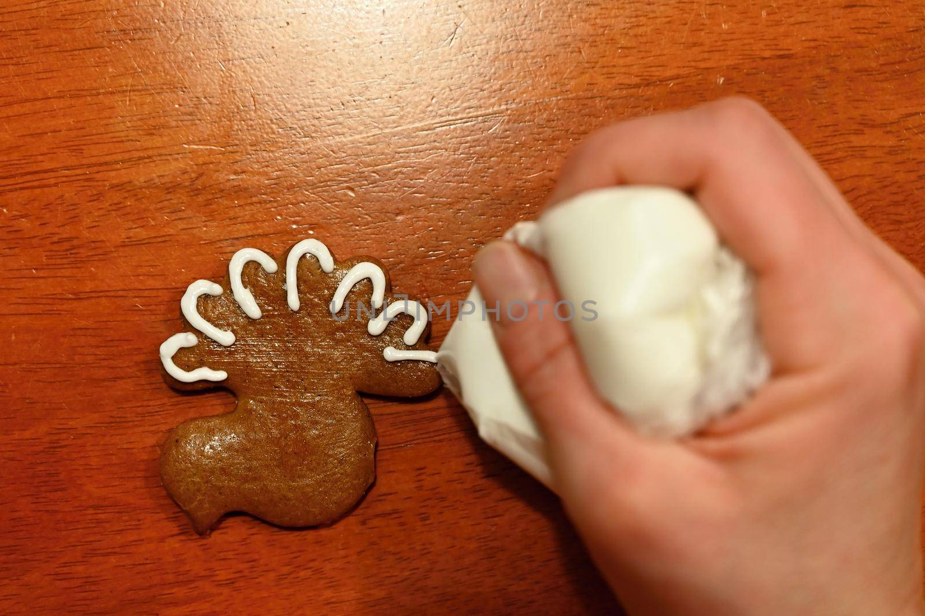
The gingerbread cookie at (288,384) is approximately three inches in width.
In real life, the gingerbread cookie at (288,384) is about four inches long.
